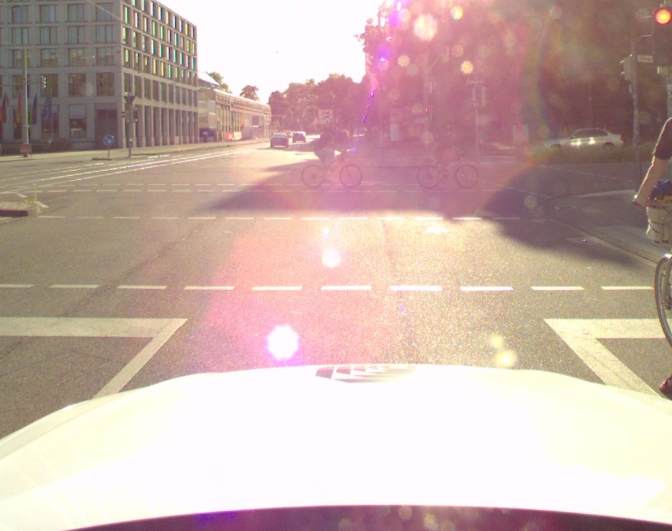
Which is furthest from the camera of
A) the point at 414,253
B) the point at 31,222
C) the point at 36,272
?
the point at 31,222

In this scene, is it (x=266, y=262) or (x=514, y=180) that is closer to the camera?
(x=266, y=262)

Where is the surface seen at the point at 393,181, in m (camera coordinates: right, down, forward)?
(1.79, -2.58, 19.10)

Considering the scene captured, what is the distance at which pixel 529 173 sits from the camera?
65.6ft

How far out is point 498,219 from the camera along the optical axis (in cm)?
1111

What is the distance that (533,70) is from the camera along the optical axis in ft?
131

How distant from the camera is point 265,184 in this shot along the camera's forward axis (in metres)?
18.3

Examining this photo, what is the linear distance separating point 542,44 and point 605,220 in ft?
110

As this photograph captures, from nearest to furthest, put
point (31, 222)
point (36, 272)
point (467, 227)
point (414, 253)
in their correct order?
point (36, 272) → point (414, 253) → point (467, 227) → point (31, 222)

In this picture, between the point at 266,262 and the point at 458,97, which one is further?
the point at 458,97

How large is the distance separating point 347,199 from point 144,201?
462 cm

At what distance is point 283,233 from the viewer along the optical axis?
32.2 feet

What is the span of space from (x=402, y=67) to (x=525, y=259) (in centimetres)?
3910

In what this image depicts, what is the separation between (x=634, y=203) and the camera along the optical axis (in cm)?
428

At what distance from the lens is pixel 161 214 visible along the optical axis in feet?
39.9

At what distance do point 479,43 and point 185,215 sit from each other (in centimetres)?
3425

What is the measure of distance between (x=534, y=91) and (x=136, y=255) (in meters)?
38.8

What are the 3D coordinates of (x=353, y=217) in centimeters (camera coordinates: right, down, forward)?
(32, -88, 1146)

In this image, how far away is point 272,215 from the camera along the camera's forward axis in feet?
38.6

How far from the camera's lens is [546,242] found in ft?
28.9

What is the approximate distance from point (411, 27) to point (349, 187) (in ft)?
103

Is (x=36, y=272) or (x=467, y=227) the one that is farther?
(x=467, y=227)

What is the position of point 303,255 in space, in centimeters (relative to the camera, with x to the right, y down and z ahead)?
(-42, -15, 822)
